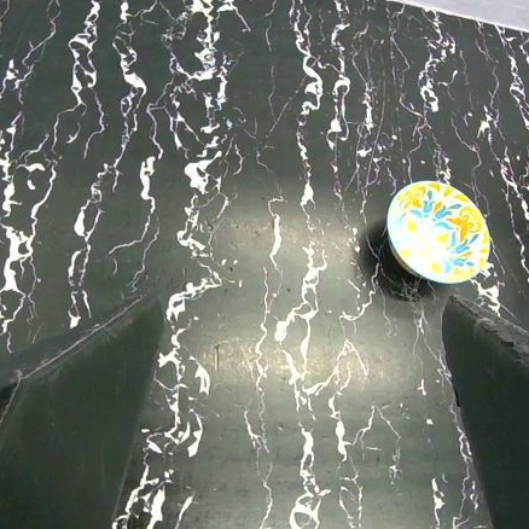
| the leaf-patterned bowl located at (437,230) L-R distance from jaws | 15.4 centimeters to the right |
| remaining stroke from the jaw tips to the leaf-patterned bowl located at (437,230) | 28.9 centimeters |
